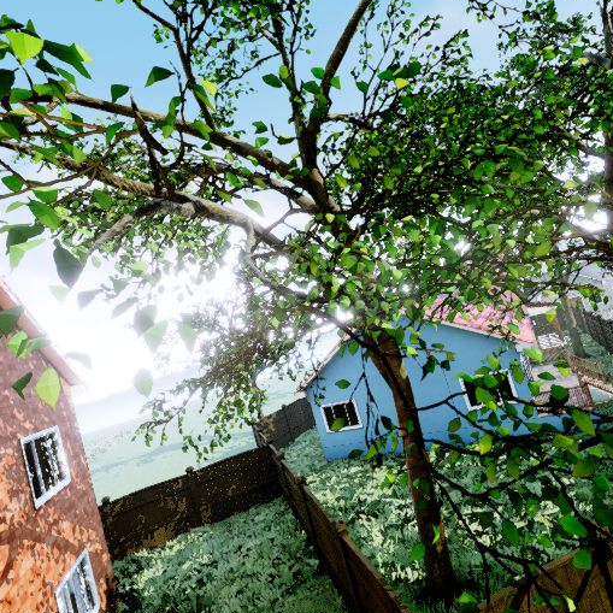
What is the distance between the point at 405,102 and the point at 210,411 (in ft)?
215

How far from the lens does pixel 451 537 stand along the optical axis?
386 inches

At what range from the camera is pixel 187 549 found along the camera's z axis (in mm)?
14064

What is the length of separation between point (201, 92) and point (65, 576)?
10135 millimetres

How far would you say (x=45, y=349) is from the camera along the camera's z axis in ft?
32.9

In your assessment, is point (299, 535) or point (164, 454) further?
point (164, 454)

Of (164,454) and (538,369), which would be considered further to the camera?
(164,454)

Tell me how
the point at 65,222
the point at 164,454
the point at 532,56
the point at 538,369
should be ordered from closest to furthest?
the point at 532,56
the point at 65,222
the point at 538,369
the point at 164,454

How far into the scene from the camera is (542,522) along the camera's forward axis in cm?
1002

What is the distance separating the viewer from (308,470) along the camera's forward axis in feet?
62.1

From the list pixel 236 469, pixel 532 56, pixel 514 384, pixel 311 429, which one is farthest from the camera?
pixel 311 429

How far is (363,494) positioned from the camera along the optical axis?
46.9 ft

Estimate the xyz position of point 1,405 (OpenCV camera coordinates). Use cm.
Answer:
(-574, 188, 761)

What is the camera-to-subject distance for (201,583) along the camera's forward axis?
1179 centimetres

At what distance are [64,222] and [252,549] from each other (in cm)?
1198

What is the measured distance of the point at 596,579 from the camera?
5025mm

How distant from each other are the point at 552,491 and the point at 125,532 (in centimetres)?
1727

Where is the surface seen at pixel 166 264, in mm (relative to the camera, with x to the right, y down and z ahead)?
(-1862, -565, 5306)

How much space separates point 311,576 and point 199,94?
1189 centimetres

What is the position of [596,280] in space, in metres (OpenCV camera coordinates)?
(32.29, -2.92, 41.07)

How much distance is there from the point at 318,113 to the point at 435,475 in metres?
2.65

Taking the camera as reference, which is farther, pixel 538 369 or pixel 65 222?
pixel 538 369

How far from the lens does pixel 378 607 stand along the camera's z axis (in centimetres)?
621
